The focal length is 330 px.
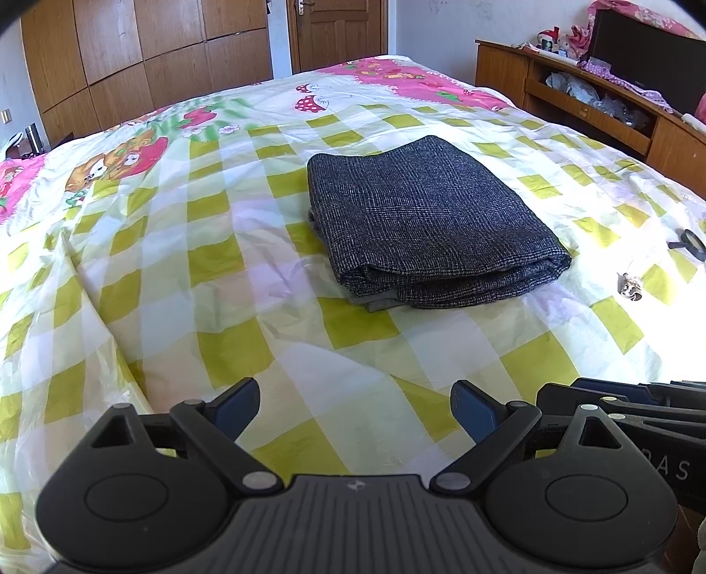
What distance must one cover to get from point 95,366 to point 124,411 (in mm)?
212

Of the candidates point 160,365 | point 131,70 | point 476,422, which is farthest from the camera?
point 131,70

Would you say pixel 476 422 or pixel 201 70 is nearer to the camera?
pixel 476 422

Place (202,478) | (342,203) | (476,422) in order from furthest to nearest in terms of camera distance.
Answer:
(342,203) → (476,422) → (202,478)

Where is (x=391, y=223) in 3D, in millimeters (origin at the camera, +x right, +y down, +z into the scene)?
(31, -72, 281)

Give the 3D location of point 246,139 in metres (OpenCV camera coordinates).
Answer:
(-0.190, -0.288, 0.500)

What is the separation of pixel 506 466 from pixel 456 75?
2.609m

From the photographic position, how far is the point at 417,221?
288 mm

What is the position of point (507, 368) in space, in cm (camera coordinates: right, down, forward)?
(11.2, 4.6, 22.2)

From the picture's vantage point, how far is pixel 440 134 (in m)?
0.470

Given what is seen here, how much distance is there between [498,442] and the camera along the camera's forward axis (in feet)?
0.227

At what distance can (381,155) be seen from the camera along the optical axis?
1.161 feet

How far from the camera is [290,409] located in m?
0.202

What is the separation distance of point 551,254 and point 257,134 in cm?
50.9

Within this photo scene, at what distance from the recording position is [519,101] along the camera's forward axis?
1.136m

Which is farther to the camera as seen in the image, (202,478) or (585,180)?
(585,180)

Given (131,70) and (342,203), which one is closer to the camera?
(342,203)

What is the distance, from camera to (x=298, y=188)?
1.257 ft

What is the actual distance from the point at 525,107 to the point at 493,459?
1.576 m

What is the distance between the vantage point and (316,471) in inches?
7.02

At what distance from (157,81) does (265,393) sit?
229.6cm

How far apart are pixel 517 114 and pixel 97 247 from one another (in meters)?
0.880

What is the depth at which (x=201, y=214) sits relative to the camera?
35.0cm
